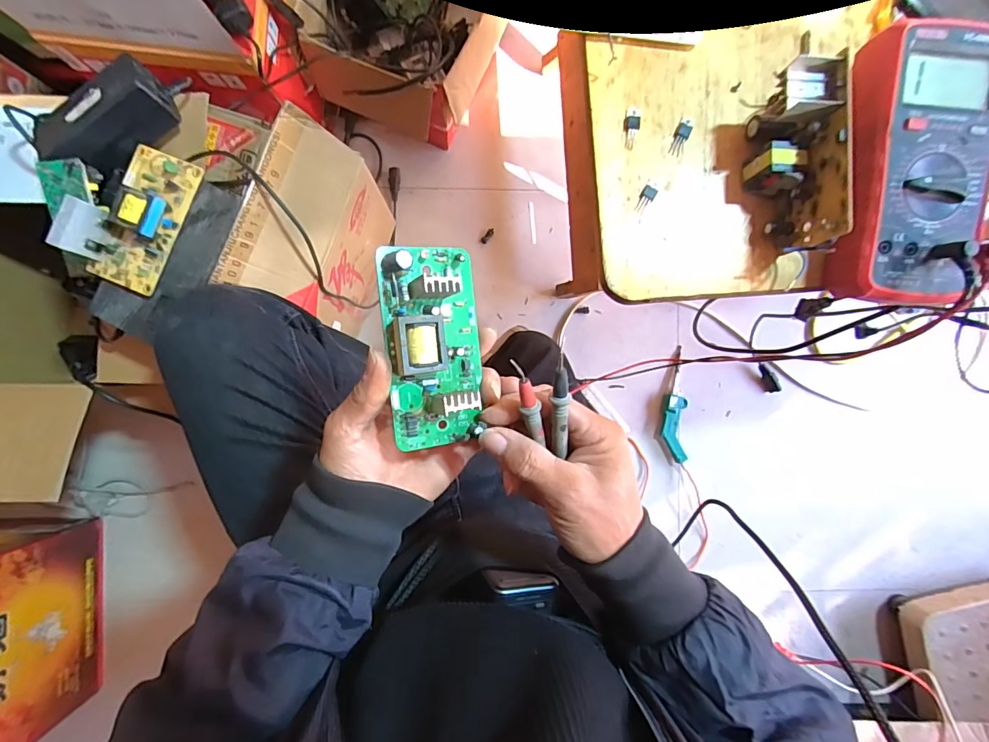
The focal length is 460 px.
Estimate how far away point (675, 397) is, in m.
0.87
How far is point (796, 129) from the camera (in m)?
0.30
